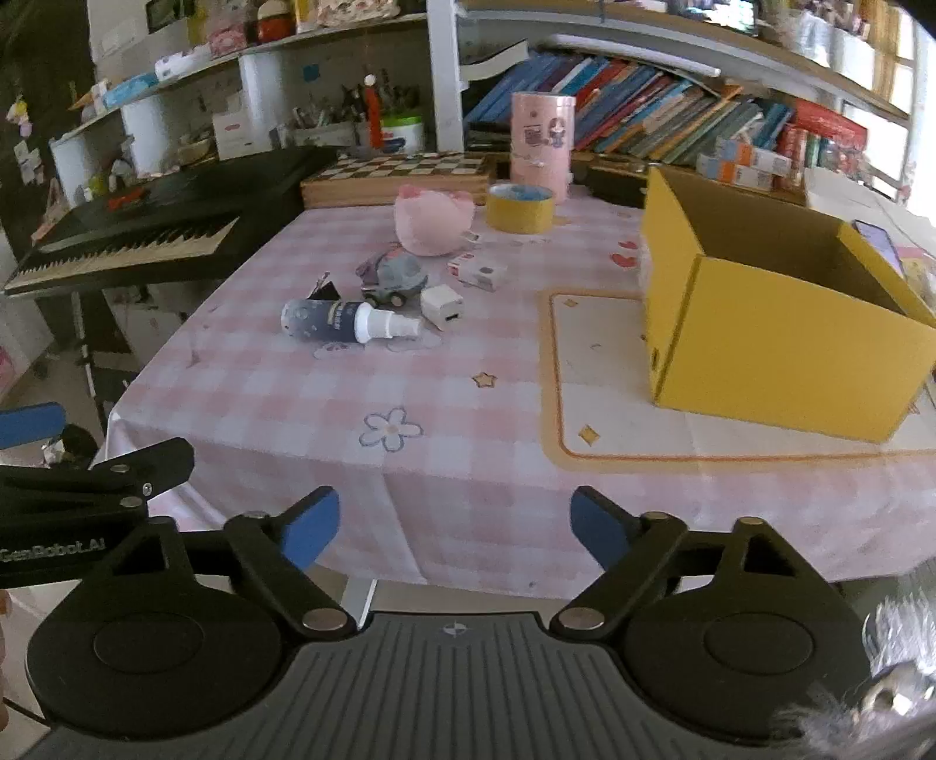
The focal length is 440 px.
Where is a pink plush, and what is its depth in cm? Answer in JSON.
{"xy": [433, 220], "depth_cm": 40.9}
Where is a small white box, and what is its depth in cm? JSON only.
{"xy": [479, 272], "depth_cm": 39.7}
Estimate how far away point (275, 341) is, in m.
0.360
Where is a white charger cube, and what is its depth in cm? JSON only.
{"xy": [441, 307], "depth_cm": 34.4}
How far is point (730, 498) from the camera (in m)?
0.227
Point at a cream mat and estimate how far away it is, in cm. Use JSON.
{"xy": [614, 398], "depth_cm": 29.1}
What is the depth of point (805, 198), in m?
0.564
